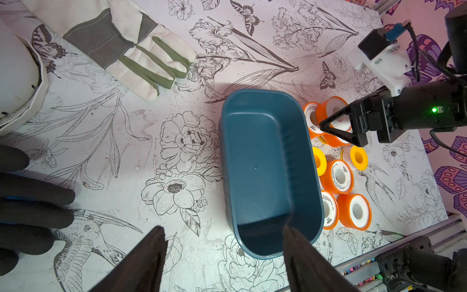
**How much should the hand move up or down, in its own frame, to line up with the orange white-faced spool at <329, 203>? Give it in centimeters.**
16.9 cm down

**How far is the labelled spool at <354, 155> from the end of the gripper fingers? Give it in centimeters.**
~42.4 cm

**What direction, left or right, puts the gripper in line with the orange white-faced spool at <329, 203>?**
right

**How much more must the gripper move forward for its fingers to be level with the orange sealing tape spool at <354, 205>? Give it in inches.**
~8.2 in

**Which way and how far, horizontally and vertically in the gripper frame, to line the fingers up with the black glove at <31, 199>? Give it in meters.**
0.242 m to the left, 0.062 m down

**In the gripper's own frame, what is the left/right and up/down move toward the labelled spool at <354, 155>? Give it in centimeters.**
30.6 cm to the right, 11.2 cm down

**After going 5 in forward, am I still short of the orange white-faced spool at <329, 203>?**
yes

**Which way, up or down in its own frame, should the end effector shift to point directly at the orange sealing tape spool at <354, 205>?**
down

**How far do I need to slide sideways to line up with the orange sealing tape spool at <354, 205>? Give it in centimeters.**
28.9 cm to the right

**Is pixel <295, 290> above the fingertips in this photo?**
no

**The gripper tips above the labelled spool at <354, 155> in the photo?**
no

